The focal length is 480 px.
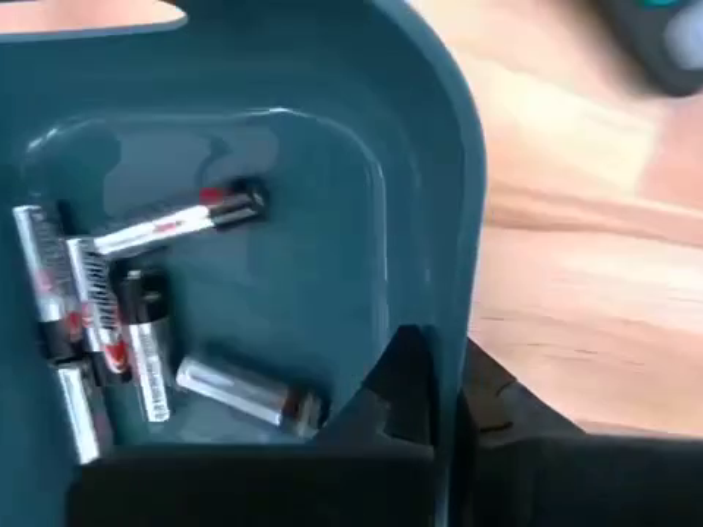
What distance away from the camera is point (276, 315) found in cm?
15.7

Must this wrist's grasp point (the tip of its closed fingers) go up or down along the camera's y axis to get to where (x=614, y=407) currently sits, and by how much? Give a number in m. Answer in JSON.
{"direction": "down", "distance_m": 0.037}

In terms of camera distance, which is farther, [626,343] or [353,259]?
[626,343]

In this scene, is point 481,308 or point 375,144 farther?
point 481,308

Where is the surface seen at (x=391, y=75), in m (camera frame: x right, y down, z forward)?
(0.010, -0.048, 0.121)

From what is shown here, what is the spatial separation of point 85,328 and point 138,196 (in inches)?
1.79

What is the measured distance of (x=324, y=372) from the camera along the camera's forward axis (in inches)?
6.36

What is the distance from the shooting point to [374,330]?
15.7 cm

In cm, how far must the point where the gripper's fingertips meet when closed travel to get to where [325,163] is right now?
6.5

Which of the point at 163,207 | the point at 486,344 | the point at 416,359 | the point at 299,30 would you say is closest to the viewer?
the point at 416,359

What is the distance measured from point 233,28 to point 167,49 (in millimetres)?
20

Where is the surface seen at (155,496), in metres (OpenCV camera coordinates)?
(-0.015, 0.018, 0.037)

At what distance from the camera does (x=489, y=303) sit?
0.167 metres

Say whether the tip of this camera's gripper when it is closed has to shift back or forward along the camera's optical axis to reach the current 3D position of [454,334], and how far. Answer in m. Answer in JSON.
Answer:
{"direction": "back", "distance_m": 0.027}

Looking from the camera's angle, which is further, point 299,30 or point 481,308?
point 481,308

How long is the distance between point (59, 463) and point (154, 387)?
0.053 metres

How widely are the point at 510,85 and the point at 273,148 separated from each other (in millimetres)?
76

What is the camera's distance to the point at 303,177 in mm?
146

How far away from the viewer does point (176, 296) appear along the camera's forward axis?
156mm

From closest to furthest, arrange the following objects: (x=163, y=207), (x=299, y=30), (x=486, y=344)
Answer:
(x=299, y=30) → (x=163, y=207) → (x=486, y=344)

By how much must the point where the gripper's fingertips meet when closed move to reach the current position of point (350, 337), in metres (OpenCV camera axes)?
(-0.014, 0.005, 0.050)

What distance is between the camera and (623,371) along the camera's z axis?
0.579 ft

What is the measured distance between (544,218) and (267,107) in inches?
3.81

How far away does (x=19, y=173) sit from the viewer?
14.8 cm

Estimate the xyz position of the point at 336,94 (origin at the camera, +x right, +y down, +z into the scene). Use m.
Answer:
(-0.004, -0.048, 0.136)

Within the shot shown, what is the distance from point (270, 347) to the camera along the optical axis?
0.160 m
